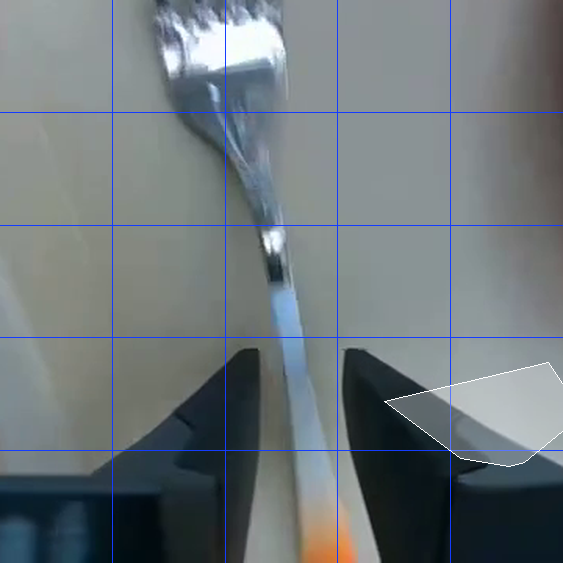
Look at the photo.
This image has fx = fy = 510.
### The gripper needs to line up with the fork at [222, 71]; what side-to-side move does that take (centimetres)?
1.7 cm left

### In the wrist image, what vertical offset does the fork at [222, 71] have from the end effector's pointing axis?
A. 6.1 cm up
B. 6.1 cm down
A

